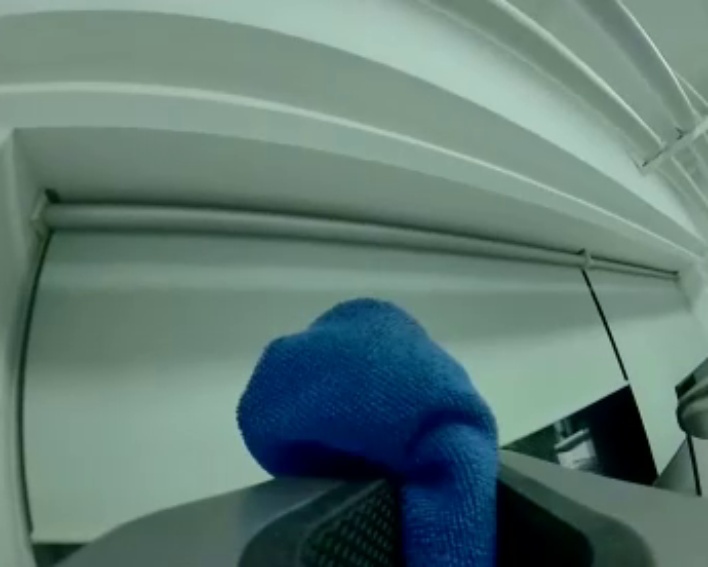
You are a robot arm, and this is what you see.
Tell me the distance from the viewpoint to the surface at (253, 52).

about 0.571 meters

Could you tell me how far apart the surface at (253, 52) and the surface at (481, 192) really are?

about 0.618 meters

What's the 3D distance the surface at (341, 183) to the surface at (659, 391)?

about 1.639 meters

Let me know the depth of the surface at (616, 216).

about 1.170 meters

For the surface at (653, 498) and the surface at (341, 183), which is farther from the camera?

the surface at (341, 183)

